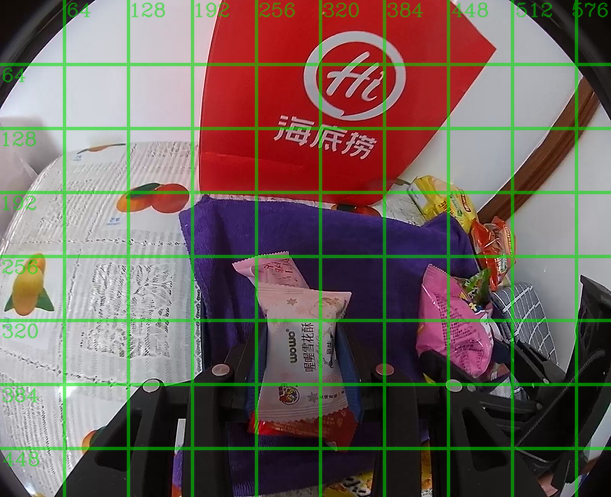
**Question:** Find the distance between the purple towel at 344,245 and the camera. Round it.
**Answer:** 23 cm

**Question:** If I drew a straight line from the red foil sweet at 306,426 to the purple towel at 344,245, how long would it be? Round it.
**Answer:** 17 cm

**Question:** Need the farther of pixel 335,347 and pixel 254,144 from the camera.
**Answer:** pixel 254,144

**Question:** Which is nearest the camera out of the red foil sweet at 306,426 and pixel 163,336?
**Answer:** the red foil sweet at 306,426

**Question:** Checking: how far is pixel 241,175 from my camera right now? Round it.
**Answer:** 21 cm

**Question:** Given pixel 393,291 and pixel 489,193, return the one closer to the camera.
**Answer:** pixel 393,291

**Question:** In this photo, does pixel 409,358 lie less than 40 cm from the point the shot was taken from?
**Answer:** yep

